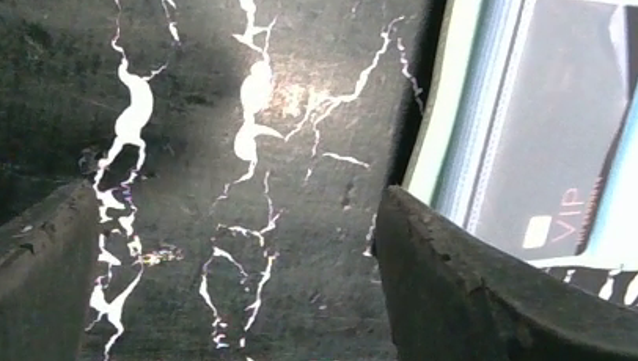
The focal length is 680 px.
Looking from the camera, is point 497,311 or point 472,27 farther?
point 472,27

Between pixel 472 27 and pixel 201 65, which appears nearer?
pixel 201 65

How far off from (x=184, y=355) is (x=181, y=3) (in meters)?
0.108

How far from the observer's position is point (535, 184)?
22.2 cm

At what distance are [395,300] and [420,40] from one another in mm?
92

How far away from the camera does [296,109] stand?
0.194 m

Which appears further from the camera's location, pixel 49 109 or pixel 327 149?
pixel 327 149

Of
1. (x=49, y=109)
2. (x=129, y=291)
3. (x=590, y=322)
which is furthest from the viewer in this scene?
(x=129, y=291)

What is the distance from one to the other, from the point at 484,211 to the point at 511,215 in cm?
1.1

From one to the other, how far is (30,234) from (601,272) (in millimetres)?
226

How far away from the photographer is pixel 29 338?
10.3 cm

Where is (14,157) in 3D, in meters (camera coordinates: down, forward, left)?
(-0.006, 0.167, 0.078)

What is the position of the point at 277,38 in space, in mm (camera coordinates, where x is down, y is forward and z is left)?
(-39, 184, 12)

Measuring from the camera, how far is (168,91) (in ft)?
0.580

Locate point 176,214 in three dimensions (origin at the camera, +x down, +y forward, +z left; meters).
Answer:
(0.009, 0.192, 0.041)

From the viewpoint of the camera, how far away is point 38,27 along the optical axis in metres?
0.157

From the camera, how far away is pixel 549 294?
0.092m

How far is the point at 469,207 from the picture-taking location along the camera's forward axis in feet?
0.702

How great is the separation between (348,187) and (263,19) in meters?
0.060

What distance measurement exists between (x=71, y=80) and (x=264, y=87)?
5.2 cm

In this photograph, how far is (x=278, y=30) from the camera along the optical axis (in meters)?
0.183

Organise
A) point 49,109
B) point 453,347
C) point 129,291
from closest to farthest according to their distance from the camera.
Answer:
1. point 453,347
2. point 49,109
3. point 129,291

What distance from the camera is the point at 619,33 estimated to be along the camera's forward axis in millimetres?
212
